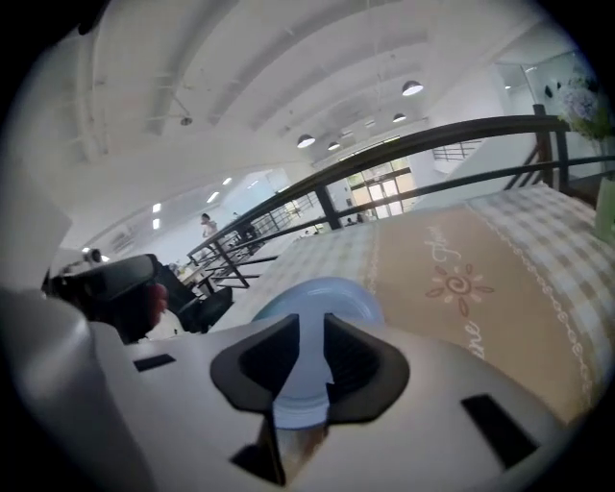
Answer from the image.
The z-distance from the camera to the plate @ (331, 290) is 11.8 inches.
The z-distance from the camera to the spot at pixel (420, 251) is 11.5 inches.
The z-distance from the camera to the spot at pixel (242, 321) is 14.2 inches.
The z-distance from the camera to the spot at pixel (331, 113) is 170.0 inches.
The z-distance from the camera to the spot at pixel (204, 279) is 55.6 inches.
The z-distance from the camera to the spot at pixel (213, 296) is 53.7 inches.
